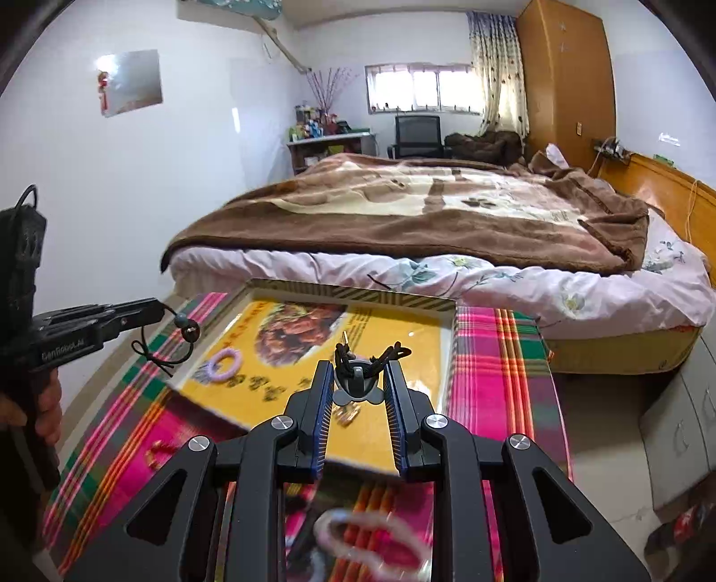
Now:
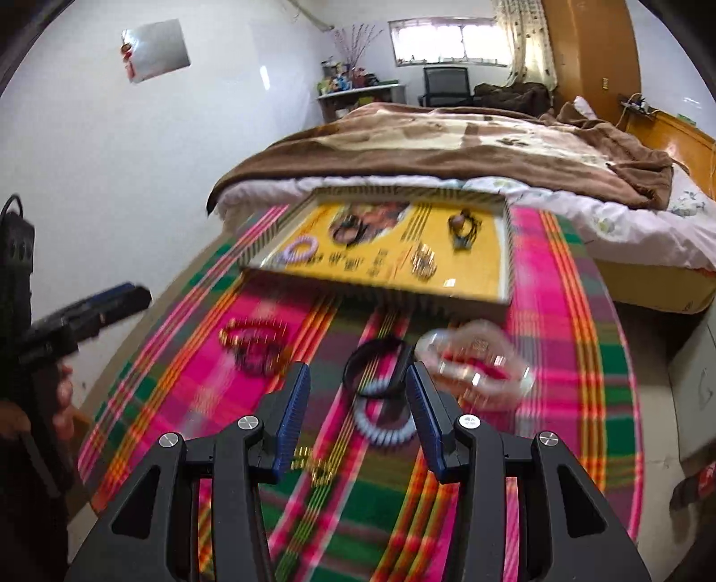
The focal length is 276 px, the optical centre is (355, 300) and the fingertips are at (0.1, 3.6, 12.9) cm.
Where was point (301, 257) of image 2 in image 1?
[223, 376]
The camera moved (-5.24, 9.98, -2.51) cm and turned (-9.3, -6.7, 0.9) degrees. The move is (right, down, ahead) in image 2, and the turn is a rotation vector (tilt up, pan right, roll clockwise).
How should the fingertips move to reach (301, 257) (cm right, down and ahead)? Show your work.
Match in image 1: (223, 376)
Lens distortion: too large to triangulate
Estimated depth ≈ 35.2 cm
Right of the camera ≈ -7.1 cm
Down from the camera ≈ -5.6 cm
From the fingertips = (right, down, depth) - fingertips = (-7.1, -5.6, 35.2) - (0.1, 3.6, 12.9) = (-7.2, -9.2, 22.3) cm
Is that point where the fingertips would close? no
